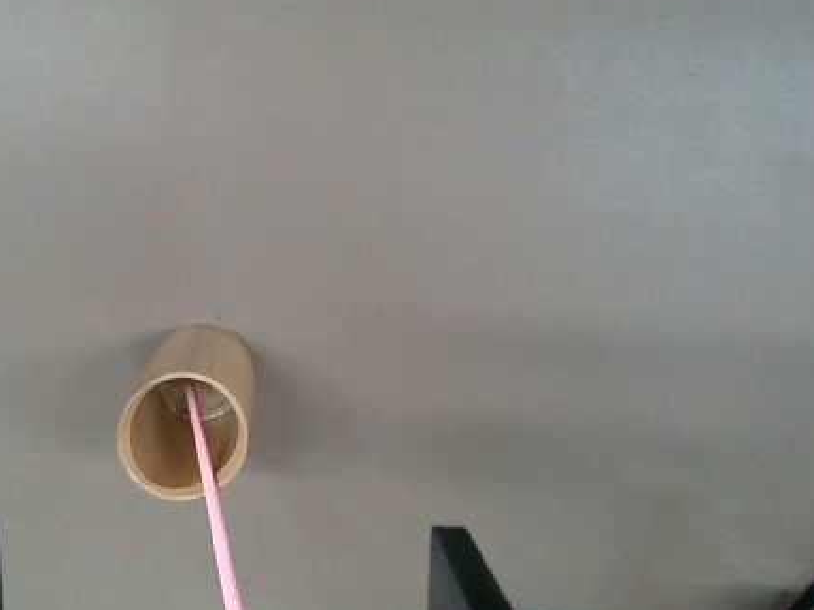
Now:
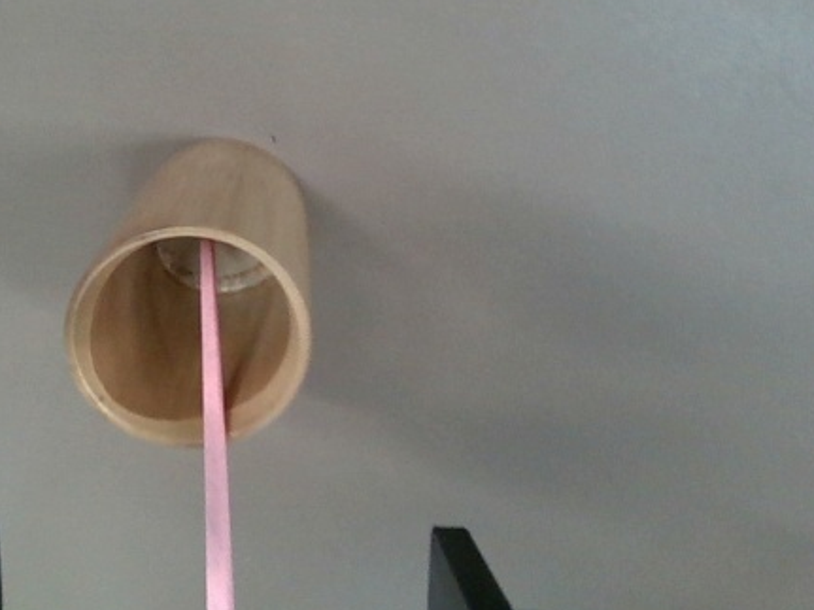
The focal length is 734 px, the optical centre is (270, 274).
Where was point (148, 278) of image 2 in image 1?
[162, 417]
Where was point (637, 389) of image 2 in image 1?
[502, 416]
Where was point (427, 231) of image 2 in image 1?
[328, 349]
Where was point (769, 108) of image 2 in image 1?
[501, 224]
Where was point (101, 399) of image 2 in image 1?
[143, 483]
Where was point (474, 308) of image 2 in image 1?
[375, 390]
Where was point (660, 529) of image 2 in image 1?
[564, 514]
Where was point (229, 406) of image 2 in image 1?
[217, 472]
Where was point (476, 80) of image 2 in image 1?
[326, 254]
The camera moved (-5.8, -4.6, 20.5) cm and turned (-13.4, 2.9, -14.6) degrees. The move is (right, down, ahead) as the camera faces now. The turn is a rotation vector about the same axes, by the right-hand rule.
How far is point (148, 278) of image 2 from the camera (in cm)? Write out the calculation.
Same point in image 1: (162, 417)
Lens distortion: small
Without the rotation = (162, 417) rotated by (13.4, -2.9, 14.6) degrees = (115, 210)
Disparity in y = 210 - 278 = -68 px
Pixels from centre = 210 - 274 = -64 px
Depth = (focal length * move down - pixels from centre * move ahead) / disparity = (734 * (-4.6) - (-64) * 20.5) / (-68) = (-3376.4 - (-1312)) / (-68) = -2064.4 / (-68) = 30.4 cm
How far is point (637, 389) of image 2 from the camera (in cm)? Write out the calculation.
Same point in image 1: (502, 416)
Lens distortion: small
Without the rotation = (502, 416) rotated by (13.4, -2.9, 14.6) degrees = (437, 291)
Disparity in x = 437 - 637 = -200 px
Pixels from centre = 437 - 270 = 167 px
Depth = (focal length * move right - pixels from centre * move ahead) / disparity = (734 * (-5.8) - 167 * 20.5) / (-200) = (-4257.2 - 3423.5) / (-200) = -7680.7 / (-200) = 38.4 cm
